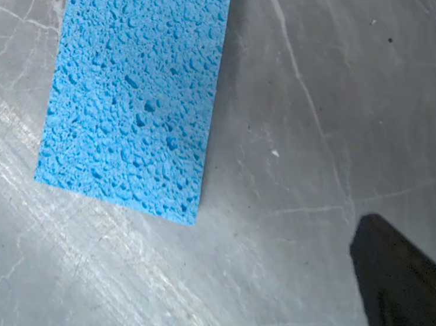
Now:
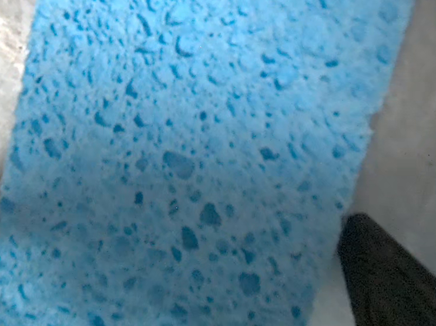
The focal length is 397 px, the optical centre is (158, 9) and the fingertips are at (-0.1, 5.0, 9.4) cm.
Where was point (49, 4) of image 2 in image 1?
[70, 9]
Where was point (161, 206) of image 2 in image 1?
[125, 104]
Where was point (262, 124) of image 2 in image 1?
[169, 56]
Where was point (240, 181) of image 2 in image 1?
[162, 87]
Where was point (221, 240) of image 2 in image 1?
[155, 120]
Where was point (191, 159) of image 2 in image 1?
[137, 77]
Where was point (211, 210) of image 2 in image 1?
[149, 103]
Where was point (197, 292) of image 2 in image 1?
[145, 151]
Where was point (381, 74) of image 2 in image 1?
[221, 26]
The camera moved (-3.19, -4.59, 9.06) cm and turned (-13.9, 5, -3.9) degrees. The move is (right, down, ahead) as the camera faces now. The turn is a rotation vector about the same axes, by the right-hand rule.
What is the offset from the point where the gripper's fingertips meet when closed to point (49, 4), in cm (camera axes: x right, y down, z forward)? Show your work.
Match in image 1: (70, 9)
Lens distortion: small
Corrected for the turn = (70, 9) rotated by (13.9, -5, 3.9) degrees = (33, -98)
Disparity in y = -98 − 4 = -102 px
Pixels from centre = -98 − 9 = -107 px
Depth = (focal length × move down − pixels from centre × move ahead) ÷ disparity = (397 × (-4.59) − (-107) × 9.06) ÷ (-102) = (-1822.23 − (-969.42)) ÷ (-102) = -852.81 ÷ (-102) = 8.4 cm
Right of the camera = (x − centre x) × depth ÷ focal length = (49 − 158) × 8.4 ÷ 397 = -2.3 cm
Down from the camera = (y − centre y) × depth ÷ focal length = (4 − 9) × 8.4 ÷ 397 = -0.1 cm
Offset = (right, down, depth) − fingertips = (-2.3, -0.1, 8.4) − (-0.1, 5.0, 9.4) = (-2.2, -5.1, -1.0) cm
Between the fingers? no
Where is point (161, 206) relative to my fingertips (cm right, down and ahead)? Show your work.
Match in image 1: (125, 104)
Lens distortion: small
Corrected for the turn = (125, 104) rotated by (13.9, -5, 3.9) degrees = (88, 3)
Disparity in y = 3 − 206 = -203 px
Pixels from centre = 3 − 9 = -6 px
Depth = (focal length × move down − pixels from centre × move ahead) ÷ disparity = (397 × (-4.59) − (-6) × 9.06) ÷ (-203) = (-1822.23 − (-54.36)) ÷ (-203) = -1767.87 ÷ (-203) = 8.7 cm
Right of the camera ≈ 0.1 cm
Down from the camera ≈ 4.1 cm
Offset = (right, down, depth) − fingertips = (0.1, 4.1, 8.7) − (-0.1, 5.0, 9.4) = (0.2, -0.9, -0.7) cm
Between the fingers? maybe
